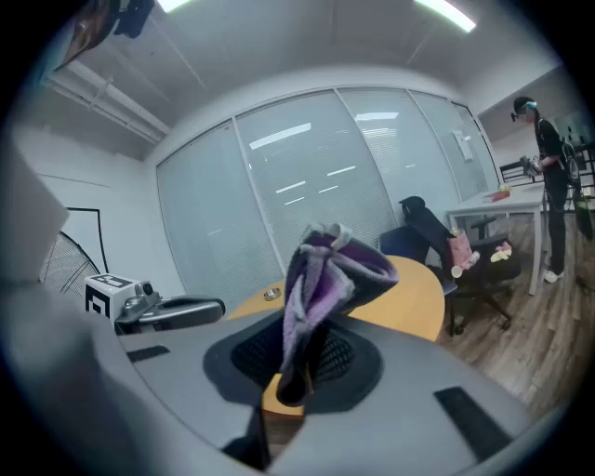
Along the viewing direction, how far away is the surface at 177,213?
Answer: 1156 mm.
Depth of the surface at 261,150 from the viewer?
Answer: 1133 mm.
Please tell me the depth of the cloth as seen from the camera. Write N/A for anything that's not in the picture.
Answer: 80 mm.
